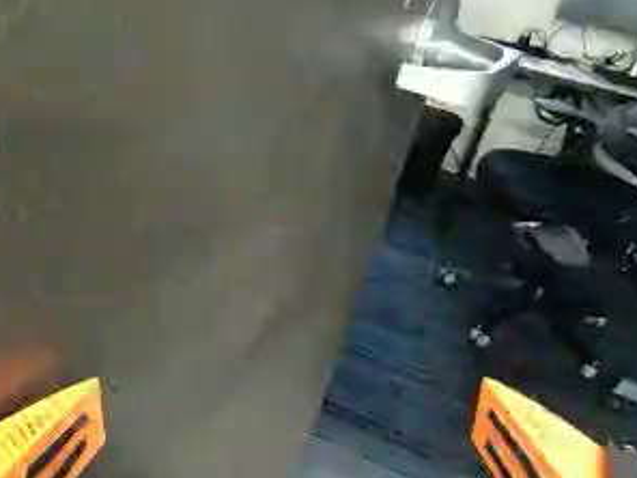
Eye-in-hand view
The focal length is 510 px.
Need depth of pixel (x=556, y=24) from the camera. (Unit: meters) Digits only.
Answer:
2.513
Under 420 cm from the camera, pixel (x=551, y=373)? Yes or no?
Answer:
Yes.
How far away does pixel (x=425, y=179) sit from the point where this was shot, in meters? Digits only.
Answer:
2.799
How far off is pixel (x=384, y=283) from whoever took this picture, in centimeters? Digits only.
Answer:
198.9
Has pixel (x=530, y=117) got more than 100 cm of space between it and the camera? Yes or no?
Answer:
Yes.
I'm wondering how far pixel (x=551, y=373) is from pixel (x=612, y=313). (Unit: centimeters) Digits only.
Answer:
61.4
